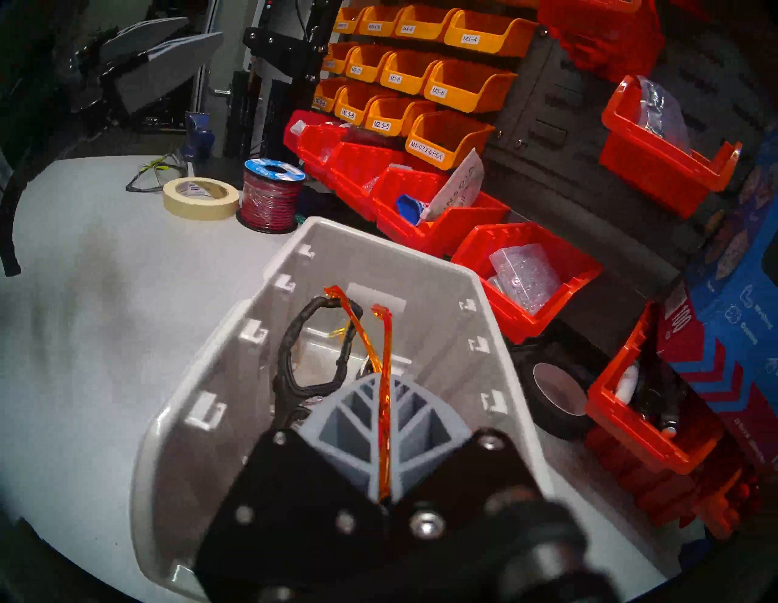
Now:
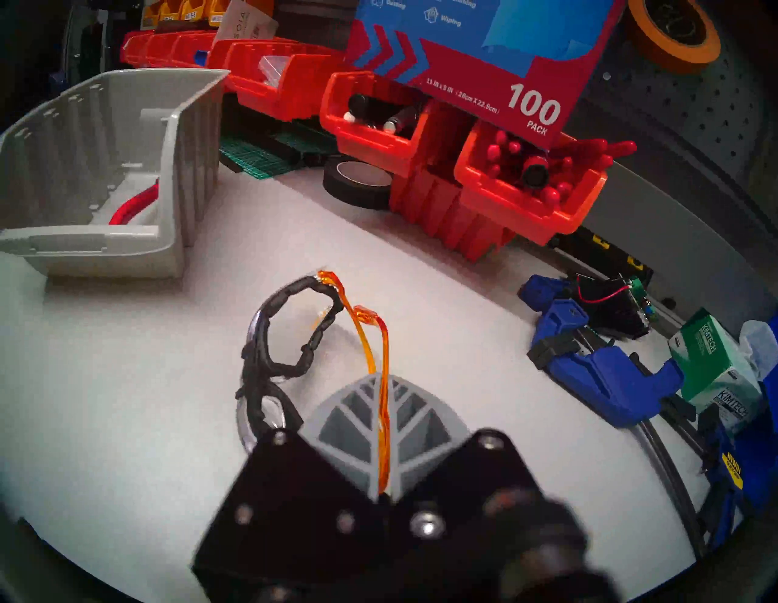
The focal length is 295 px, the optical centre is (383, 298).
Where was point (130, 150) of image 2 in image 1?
[318, 318]
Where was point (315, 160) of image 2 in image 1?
hidden
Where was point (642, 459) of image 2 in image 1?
out of view
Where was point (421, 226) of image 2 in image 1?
[615, 471]
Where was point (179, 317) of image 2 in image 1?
out of view
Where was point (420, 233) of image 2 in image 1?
[614, 482]
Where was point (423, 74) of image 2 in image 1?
[737, 412]
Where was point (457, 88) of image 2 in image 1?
[752, 437]
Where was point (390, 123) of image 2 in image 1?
[672, 428]
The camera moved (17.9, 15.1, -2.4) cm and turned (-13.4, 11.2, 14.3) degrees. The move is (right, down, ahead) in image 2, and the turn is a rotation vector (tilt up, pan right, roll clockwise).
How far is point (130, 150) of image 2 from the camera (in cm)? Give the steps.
Match in image 1: (318, 318)
Lens distortion: too large to triangulate
Depth by eye ≈ 28.9 cm
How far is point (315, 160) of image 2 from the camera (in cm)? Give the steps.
Match in image 1: hidden, so can't triangulate
Depth by eye ≈ 43.6 cm
